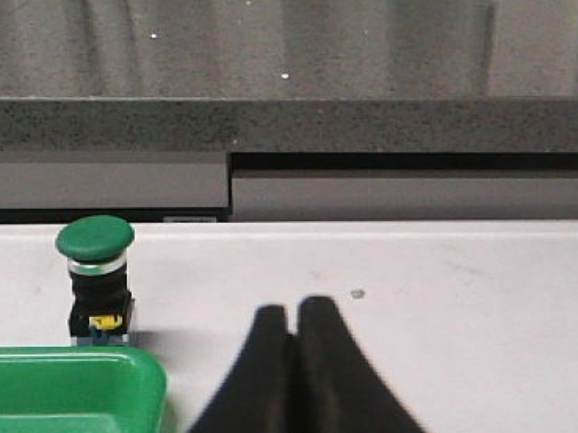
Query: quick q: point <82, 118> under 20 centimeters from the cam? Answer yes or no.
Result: no
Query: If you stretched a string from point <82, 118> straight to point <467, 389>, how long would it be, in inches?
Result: 11.9 inches
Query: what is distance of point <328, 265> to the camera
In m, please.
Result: 0.519 meters
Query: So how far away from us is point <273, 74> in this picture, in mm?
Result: 569 millimeters
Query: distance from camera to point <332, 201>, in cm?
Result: 57.3 centimeters
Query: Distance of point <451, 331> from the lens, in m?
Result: 0.457 meters
